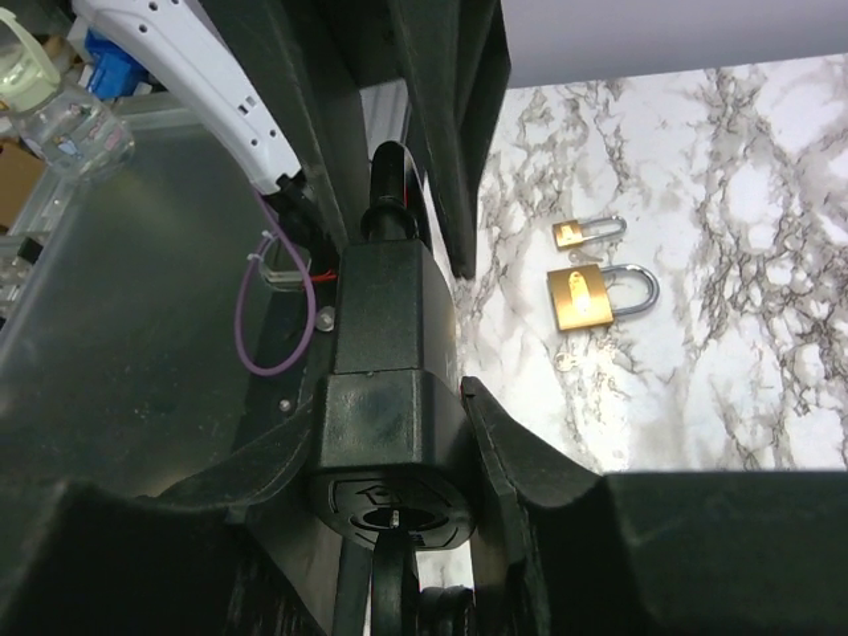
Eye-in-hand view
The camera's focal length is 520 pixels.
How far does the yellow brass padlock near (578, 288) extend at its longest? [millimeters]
roughly 103 millimeters

